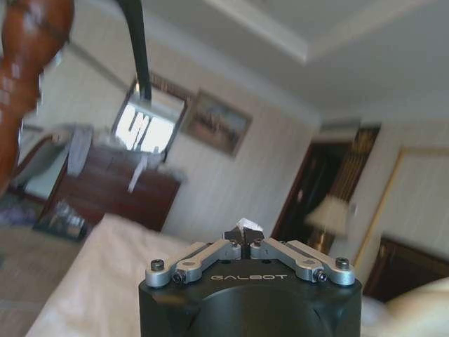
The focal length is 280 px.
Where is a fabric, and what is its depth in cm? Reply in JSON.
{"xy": [94, 302], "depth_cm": 74.6}
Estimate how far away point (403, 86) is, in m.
2.527
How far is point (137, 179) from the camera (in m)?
2.892
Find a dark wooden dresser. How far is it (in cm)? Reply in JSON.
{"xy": [95, 193], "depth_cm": 281.9}
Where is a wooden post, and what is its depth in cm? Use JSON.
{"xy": [30, 45], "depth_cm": 40.5}
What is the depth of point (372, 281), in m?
2.233
